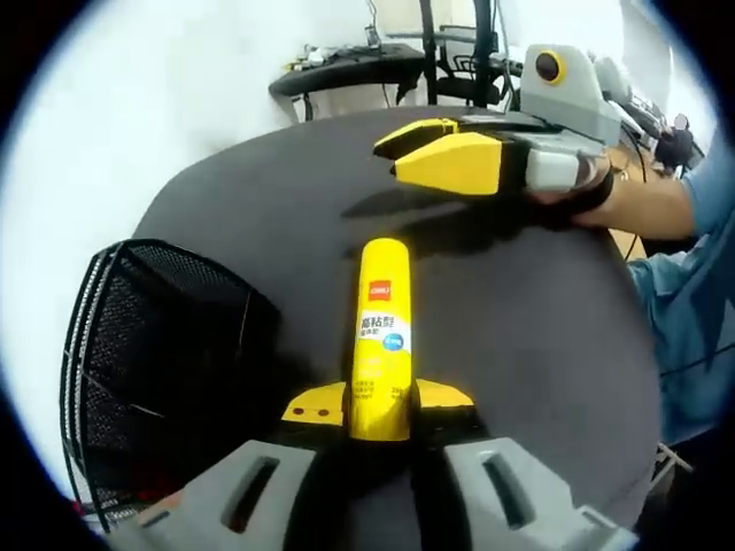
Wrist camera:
Measured from the camera, point (389, 328) is 119 mm away.
Seen from the camera, point (521, 140) lies at a depth of 86 mm.
The segment joining point (232, 269) and point (562, 254) has a length of 277 mm.
Looking through the camera, point (500, 216) is about 177 mm away.
Relative to the camera, point (232, 269) sits at a depth of 188 mm.
